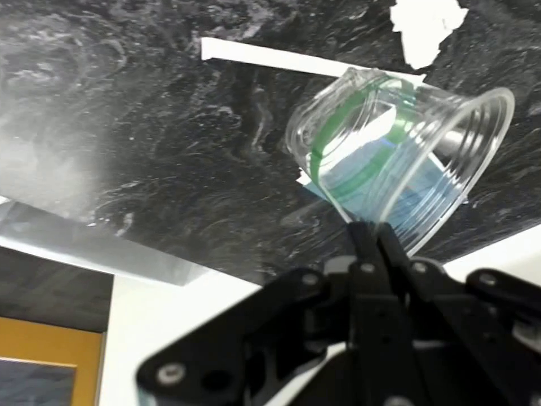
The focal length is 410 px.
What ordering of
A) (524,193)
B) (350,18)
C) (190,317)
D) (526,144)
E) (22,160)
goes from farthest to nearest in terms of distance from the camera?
(190,317) > (524,193) > (526,144) > (22,160) > (350,18)

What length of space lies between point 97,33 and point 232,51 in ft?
0.39

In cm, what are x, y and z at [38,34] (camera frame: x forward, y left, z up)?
(37.3, 20.2, 14.7)

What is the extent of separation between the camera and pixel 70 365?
2.40 m

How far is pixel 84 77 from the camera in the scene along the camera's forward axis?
16.26 inches

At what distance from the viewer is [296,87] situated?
17.71 inches

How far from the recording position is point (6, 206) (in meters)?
0.74

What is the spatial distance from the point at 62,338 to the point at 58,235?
1941 mm

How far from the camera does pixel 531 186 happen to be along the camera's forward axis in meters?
0.64

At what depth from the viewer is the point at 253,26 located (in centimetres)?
38.6

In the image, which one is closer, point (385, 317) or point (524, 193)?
point (385, 317)

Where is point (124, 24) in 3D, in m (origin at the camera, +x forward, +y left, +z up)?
(0.373, 0.128, 0.157)

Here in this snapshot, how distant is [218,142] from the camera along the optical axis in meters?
0.51

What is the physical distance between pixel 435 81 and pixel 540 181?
1.026 ft

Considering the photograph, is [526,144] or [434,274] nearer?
[434,274]

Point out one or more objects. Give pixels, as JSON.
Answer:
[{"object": "cup", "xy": [363, 129]}]

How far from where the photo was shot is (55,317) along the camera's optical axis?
2.38 metres

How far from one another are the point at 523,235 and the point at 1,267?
2.06 metres
